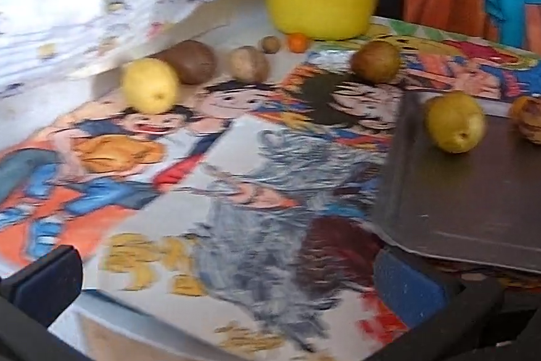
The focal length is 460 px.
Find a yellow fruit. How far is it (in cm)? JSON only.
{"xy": [150, 85], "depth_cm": 43.5}
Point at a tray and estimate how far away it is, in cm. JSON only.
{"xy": [517, 205], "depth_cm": 30.3}
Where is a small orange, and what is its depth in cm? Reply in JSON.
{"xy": [298, 43], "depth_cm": 65.3}
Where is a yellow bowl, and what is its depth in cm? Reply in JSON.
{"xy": [322, 12], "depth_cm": 66.1}
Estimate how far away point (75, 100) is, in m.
0.448
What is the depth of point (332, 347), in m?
0.191
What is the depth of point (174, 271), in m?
0.235
